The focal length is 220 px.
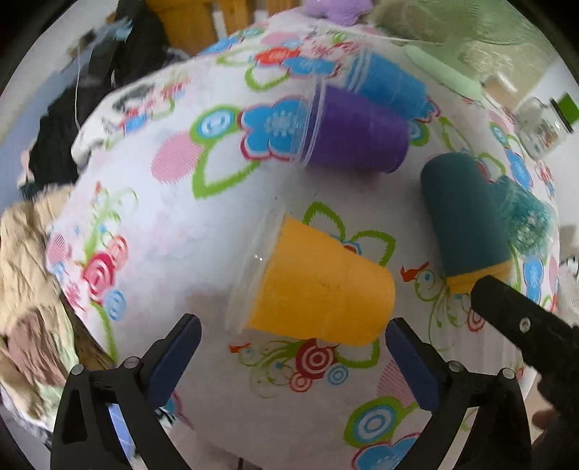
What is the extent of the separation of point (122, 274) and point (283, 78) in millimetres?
272

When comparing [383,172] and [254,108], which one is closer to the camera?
[383,172]

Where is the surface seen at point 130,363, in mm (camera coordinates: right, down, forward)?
(-62, 43, 61)

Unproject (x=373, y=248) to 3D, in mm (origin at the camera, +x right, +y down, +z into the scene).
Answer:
(64, -3, 166)

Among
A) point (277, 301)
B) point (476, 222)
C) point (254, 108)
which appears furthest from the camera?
point (254, 108)

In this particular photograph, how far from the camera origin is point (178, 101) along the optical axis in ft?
0.651

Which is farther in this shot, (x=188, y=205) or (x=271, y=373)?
(x=188, y=205)

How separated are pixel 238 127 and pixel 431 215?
0.636 feet

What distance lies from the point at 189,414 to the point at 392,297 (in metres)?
0.185

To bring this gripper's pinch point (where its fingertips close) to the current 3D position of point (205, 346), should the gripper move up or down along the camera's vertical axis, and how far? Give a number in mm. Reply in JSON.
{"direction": "down", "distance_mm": 38}

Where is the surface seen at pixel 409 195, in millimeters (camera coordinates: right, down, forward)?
(106, -51, 176)

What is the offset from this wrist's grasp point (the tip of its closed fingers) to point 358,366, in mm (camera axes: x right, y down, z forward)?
(51, 53, 19)

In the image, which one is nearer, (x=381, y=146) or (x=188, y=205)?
(x=381, y=146)

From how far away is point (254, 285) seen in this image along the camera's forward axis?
0.310 feet

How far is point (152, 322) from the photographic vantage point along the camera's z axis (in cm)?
15.3

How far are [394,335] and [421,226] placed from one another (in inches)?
4.54

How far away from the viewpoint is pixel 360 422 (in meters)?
0.139

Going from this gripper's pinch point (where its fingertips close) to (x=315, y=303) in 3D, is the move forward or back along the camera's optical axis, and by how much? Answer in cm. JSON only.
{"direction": "back", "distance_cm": 3.2}

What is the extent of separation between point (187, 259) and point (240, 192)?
69 mm

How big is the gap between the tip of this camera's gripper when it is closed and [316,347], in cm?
4.6

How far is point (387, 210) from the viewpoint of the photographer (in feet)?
0.567

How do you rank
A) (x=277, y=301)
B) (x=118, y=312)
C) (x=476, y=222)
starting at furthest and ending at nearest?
(x=118, y=312) → (x=476, y=222) → (x=277, y=301)

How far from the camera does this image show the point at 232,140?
185 mm

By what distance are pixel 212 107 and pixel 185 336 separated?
0.227m

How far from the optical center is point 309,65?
0.211 meters

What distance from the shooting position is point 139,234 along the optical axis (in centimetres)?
16.7

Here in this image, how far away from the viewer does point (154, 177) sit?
17.8 centimetres
